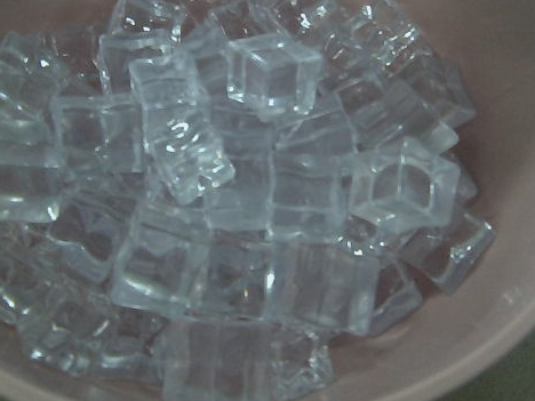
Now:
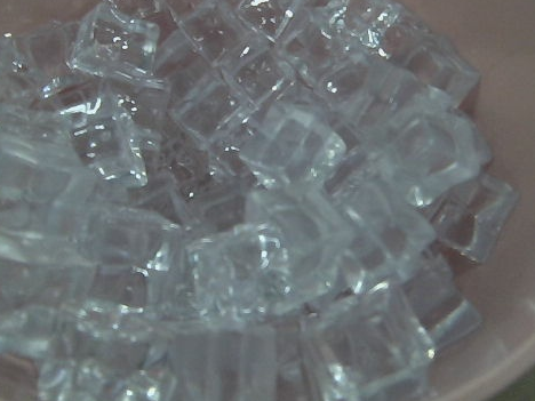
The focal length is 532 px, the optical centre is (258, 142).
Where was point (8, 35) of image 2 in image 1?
moved
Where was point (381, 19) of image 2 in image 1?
moved
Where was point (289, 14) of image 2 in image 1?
moved
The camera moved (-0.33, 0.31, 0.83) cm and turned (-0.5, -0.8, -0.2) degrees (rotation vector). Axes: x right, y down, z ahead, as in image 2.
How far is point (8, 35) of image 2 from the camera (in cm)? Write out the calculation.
Match in image 1: it moved, so can't triangulate
Estimated depth ≈ 18.5 cm
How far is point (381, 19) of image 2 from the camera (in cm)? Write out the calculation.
Match in image 1: it moved, so can't triangulate
Estimated depth ≈ 20.1 cm
